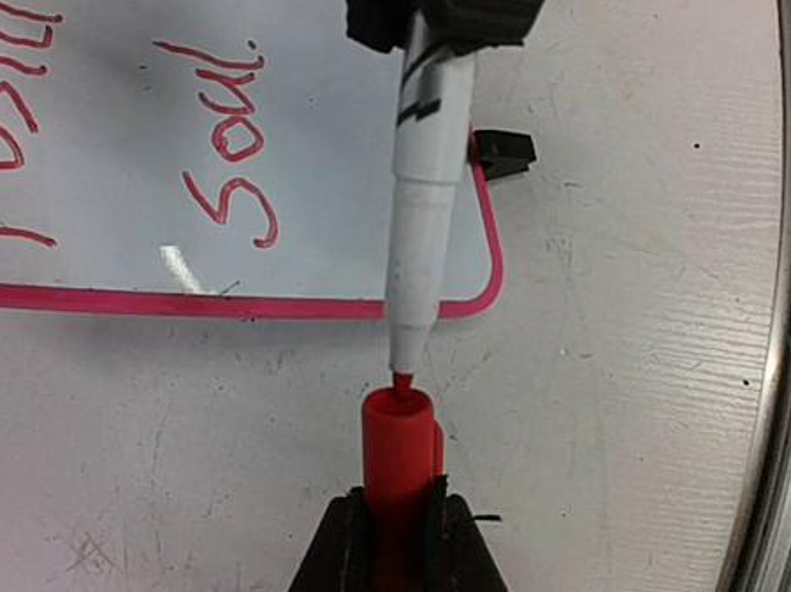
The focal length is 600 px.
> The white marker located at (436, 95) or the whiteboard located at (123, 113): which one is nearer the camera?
the white marker
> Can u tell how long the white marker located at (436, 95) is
around 5 cm
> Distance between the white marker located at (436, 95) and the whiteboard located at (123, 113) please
around 14 cm
